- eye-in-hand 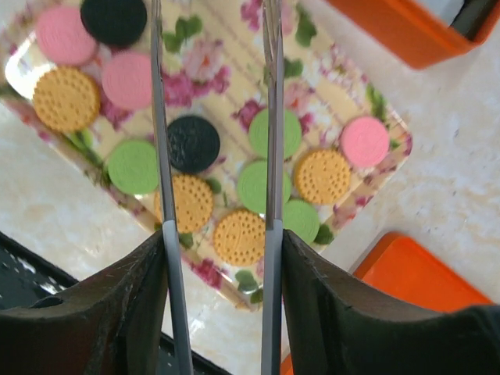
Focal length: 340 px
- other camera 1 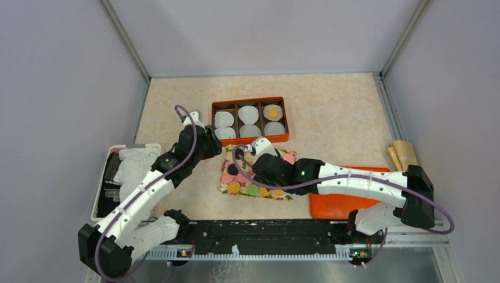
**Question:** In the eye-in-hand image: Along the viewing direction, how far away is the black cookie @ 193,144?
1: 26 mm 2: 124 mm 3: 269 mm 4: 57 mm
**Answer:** 3: 269 mm

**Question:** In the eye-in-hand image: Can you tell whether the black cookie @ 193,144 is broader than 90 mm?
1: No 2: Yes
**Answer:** 1: No

